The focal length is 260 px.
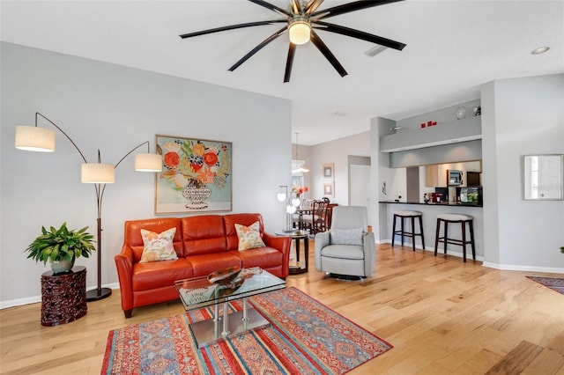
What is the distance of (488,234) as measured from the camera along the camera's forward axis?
4109 mm

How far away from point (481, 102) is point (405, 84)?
4.33 feet

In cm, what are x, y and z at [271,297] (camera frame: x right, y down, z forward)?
(-12, 127, 296)

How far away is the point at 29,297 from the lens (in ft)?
9.55

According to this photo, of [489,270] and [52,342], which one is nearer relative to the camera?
[52,342]

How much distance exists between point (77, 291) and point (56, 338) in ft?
1.47

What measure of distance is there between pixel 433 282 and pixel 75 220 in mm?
4619

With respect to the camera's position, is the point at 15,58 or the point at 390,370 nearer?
the point at 390,370

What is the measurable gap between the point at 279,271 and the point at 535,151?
13.8 ft

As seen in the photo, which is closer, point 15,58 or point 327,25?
point 327,25

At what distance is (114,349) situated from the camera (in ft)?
6.67

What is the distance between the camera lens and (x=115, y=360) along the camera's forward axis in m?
1.89

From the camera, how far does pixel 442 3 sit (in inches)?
91.1

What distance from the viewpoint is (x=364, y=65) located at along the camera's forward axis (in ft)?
11.3

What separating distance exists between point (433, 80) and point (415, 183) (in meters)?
2.46

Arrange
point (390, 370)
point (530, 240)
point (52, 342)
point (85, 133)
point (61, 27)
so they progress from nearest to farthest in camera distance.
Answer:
point (390, 370)
point (52, 342)
point (61, 27)
point (85, 133)
point (530, 240)

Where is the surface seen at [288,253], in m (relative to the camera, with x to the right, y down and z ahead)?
(0.09, 0.89, 3.50)

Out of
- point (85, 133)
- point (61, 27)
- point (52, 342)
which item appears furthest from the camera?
point (85, 133)

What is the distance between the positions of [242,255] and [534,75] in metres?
5.00

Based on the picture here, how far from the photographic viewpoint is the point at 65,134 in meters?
3.09

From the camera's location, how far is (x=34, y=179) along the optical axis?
295 cm

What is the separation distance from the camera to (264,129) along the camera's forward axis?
4.45m

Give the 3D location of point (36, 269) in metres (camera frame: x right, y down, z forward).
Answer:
(-2.80, 0.94, 2.95)
